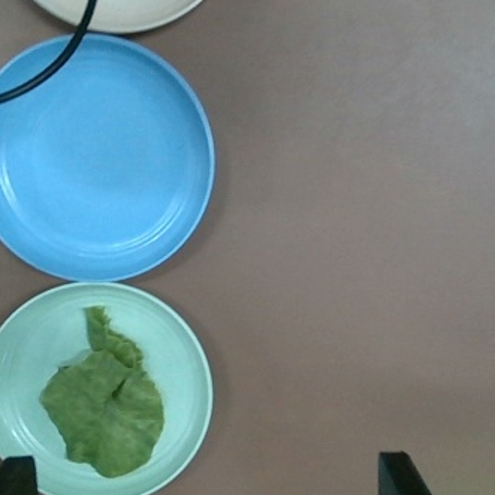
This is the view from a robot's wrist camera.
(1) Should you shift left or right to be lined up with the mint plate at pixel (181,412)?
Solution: Left, as far as I can tell.
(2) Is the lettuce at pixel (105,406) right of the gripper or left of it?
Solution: left
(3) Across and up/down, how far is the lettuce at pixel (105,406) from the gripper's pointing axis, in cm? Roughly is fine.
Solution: To center the lettuce at pixel (105,406) on the tool axis, the gripper moves 11 cm left and 11 cm down.
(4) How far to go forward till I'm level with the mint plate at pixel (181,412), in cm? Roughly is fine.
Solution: It's 33 cm.
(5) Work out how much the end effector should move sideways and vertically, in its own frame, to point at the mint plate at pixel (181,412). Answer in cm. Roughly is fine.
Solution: It's 4 cm left and 12 cm down in the gripper's frame.
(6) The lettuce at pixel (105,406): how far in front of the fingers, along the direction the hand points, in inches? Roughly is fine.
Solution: About 13 in along the axis.
